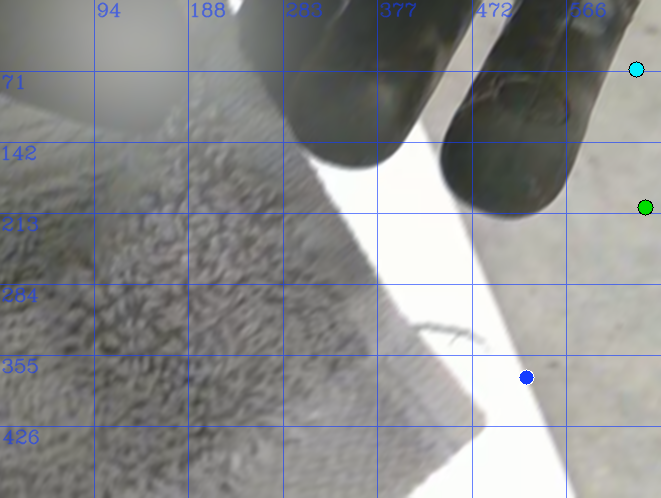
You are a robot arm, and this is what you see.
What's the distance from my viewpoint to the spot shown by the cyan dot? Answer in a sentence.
From where the picture was taken, the spot shown by the cyan dot is about 484 mm away.
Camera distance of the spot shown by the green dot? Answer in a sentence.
From the viewpoint of this photo, the spot shown by the green dot is 495 mm away.
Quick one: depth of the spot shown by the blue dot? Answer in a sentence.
The distance from the camera to the spot shown by the blue dot is 537 mm.
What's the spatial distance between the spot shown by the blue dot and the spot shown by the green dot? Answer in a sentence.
distance from the spot shown by the blue dot to the spot shown by the green dot is roughly 125 mm
